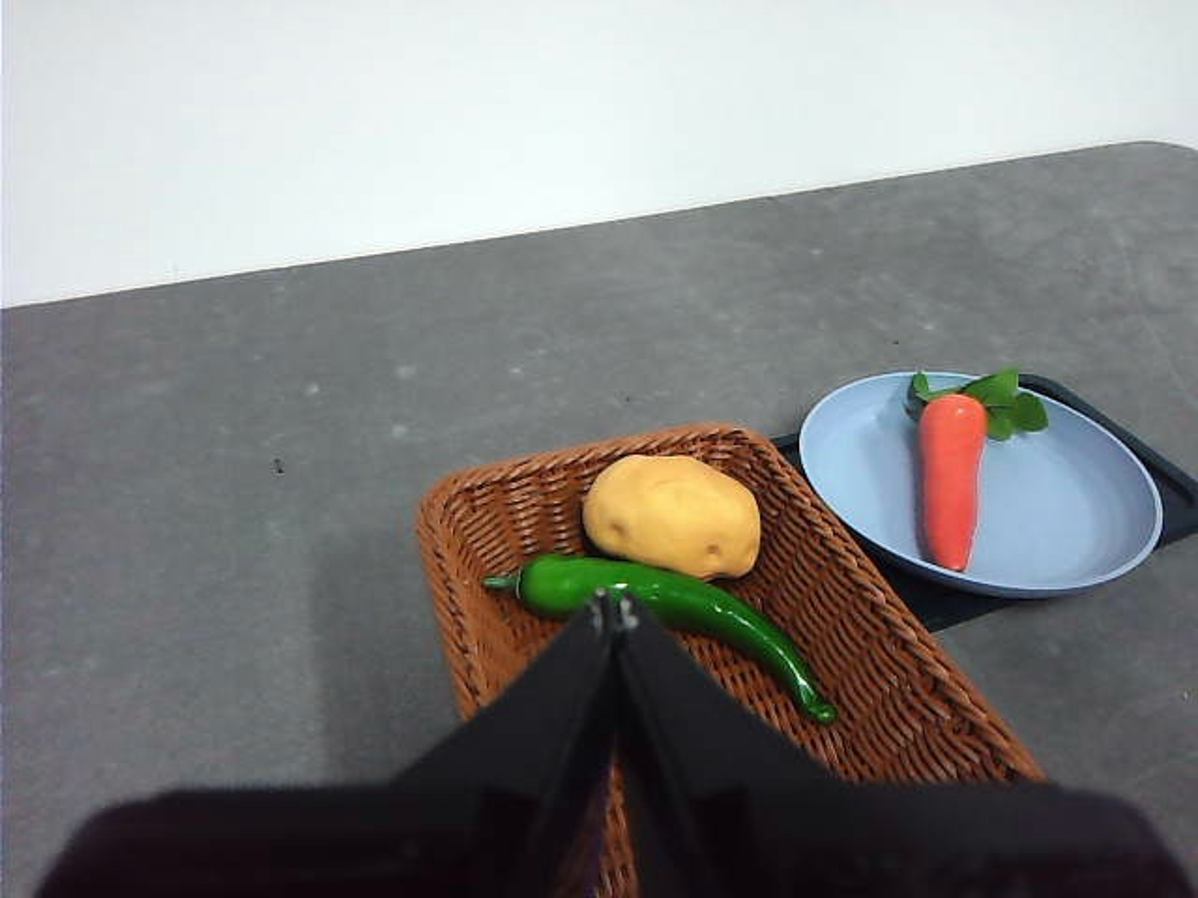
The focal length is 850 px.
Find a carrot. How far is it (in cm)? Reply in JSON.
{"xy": [955, 420], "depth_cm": 51.6}
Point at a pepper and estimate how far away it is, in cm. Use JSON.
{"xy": [555, 584], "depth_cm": 41.9}
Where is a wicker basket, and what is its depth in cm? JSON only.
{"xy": [912, 721], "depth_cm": 35.6}
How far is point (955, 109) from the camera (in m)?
0.922
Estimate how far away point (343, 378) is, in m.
0.621
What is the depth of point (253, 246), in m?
0.733
